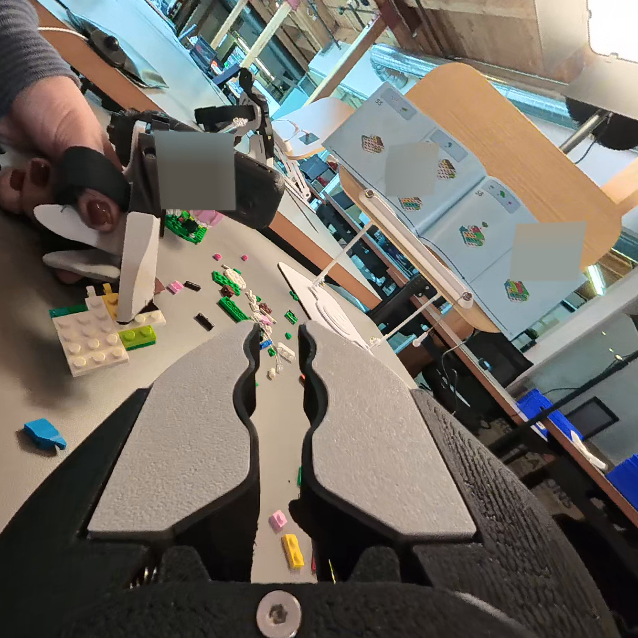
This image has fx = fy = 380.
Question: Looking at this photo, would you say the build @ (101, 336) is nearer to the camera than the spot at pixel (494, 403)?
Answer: yes

